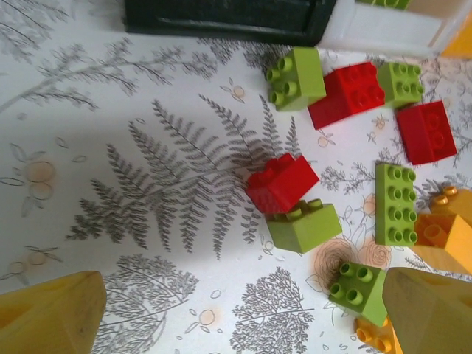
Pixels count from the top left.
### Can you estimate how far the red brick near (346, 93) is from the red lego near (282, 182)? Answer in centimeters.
Close to 7.3 cm.

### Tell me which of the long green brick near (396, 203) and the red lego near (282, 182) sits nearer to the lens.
The red lego is the nearer one.

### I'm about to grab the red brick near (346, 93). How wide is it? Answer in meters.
Best guess: 0.031 m.

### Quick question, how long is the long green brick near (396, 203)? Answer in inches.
I'd guess 2.5 in.

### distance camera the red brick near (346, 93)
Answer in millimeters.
Somewhere near 180 mm.

